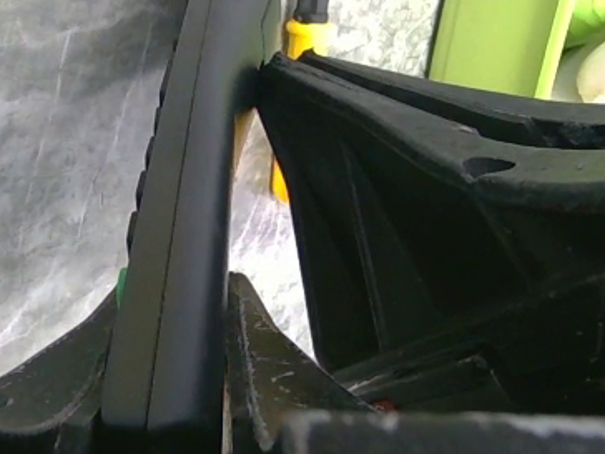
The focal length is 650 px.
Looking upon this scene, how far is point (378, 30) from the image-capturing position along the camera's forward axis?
355mm

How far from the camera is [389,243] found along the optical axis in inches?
5.47

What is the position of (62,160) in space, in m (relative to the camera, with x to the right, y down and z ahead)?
(-0.071, -0.020, 0.186)

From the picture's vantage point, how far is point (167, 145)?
0.362ft

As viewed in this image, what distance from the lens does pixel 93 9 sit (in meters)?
0.180

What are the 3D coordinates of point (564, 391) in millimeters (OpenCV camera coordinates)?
(39, 25, 105)

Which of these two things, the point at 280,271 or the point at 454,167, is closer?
the point at 454,167

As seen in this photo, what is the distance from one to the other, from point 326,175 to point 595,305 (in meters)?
0.073

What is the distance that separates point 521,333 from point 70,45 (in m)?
0.141

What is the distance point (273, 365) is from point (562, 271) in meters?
0.044

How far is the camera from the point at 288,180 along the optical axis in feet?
0.537

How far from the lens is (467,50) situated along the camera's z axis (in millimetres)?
411

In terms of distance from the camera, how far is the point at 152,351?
83mm

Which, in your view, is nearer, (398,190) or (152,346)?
(152,346)

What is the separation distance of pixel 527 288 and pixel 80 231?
14.3 cm

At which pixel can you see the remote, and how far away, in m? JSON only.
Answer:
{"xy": [186, 220], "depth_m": 0.099}

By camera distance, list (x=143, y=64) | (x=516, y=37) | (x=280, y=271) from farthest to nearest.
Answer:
(x=516, y=37) > (x=280, y=271) > (x=143, y=64)

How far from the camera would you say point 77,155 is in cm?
19.1
